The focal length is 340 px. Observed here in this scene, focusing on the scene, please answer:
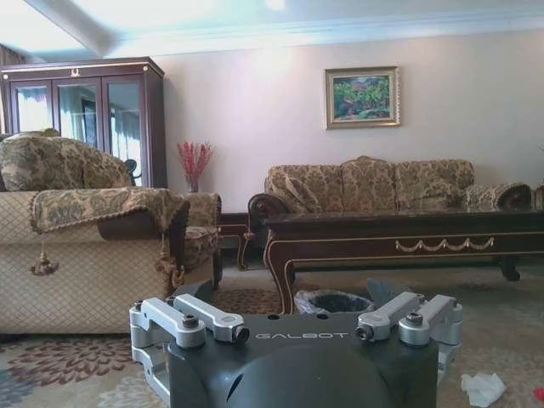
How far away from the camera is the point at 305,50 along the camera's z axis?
11.936 ft

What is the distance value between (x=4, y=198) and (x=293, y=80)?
2.974 meters

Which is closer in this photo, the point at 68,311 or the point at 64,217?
the point at 64,217

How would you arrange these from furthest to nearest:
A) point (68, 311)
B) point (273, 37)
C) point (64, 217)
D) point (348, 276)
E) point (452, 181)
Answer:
point (273, 37) > point (452, 181) > point (348, 276) > point (68, 311) > point (64, 217)

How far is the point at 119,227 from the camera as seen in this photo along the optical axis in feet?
4.247

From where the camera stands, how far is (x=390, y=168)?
11.011ft

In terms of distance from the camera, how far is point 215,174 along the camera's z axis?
146.23 inches

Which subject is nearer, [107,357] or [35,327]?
[107,357]

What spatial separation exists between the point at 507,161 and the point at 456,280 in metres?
1.994

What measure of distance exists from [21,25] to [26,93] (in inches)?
25.38

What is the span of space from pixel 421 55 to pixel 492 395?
3.538 metres

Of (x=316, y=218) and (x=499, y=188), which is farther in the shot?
(x=499, y=188)

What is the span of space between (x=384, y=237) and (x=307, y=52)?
2772 mm

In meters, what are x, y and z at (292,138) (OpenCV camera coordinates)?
(0.215, -0.759, 3.660)

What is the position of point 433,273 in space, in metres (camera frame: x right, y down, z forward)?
(1.221, 0.493, 2.530)

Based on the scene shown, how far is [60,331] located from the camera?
4.738 ft

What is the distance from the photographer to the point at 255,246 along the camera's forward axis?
338.5cm

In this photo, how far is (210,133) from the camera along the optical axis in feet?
12.169

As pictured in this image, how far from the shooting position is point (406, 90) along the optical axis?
358.1cm

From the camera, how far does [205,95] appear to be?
370.5 centimetres

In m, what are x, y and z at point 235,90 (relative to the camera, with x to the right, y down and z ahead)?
(-0.420, -1.301, 3.687)

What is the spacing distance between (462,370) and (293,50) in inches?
134.78

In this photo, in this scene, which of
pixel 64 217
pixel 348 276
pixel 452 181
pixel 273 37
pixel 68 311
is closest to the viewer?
pixel 64 217
